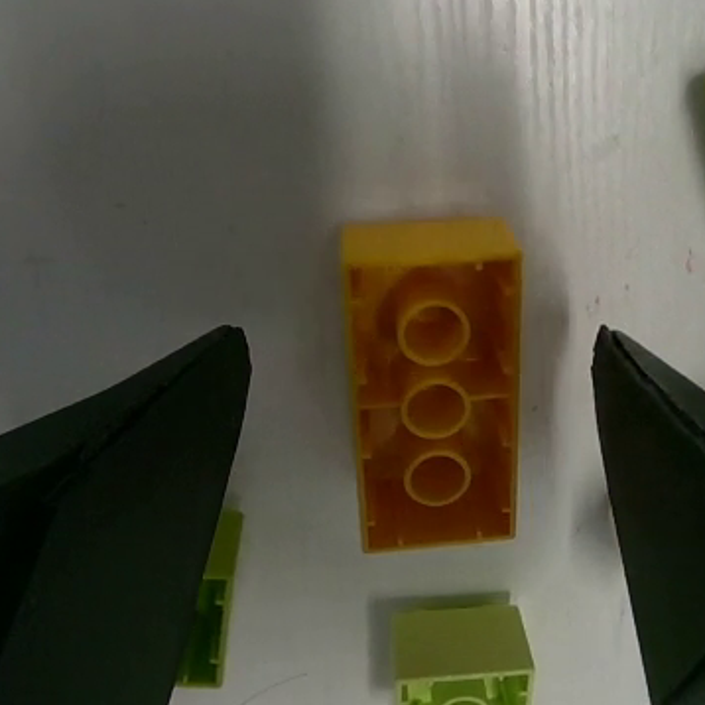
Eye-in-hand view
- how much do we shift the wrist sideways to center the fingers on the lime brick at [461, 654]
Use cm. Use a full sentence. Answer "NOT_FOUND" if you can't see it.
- The arm's lateral step to align the jaws with the lime brick at [461, 654] is 0.9cm to the right.
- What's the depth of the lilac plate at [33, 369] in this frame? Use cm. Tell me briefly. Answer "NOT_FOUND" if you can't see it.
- NOT_FOUND
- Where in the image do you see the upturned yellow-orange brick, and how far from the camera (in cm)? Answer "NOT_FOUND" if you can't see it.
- [432, 390], 14.7cm
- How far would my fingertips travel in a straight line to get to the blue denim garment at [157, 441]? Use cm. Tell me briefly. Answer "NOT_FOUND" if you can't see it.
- NOT_FOUND
